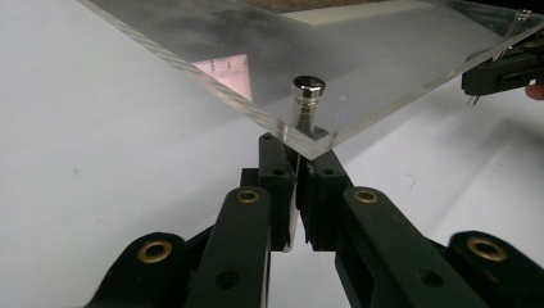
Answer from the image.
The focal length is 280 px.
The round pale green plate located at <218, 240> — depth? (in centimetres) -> The camera can't see the round pale green plate from here.
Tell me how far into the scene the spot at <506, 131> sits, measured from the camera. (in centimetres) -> Depth: 27.4 centimeters.
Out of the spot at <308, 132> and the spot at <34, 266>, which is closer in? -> The spot at <308, 132>.
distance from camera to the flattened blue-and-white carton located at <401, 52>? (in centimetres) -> I can't see the flattened blue-and-white carton here.
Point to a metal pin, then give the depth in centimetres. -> <306, 96>, 8.4 centimeters
